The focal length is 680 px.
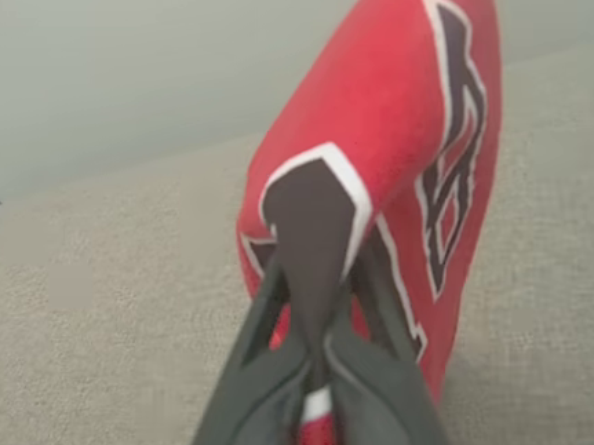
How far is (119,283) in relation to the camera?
1.342 ft

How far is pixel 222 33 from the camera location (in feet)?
2.559

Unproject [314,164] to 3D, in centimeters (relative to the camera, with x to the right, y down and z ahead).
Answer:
(0.3, -0.8, 9.9)

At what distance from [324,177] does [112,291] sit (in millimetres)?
330

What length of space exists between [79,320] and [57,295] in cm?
4.8

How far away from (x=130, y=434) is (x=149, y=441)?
1.5 cm

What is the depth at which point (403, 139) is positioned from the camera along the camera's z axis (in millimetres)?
106

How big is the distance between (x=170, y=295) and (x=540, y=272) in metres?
0.192

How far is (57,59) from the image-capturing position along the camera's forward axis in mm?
810

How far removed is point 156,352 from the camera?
0.339m

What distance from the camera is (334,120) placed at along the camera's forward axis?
0.104 meters

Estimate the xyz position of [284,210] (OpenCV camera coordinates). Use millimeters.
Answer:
(-2, -2, 97)

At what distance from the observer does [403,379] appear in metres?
0.078

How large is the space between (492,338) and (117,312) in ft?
0.687

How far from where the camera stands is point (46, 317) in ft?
1.375

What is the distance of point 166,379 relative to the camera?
320mm

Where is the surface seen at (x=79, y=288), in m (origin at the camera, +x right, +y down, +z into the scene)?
(-0.135, 0.041, 0.426)

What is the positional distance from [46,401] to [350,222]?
0.307 meters
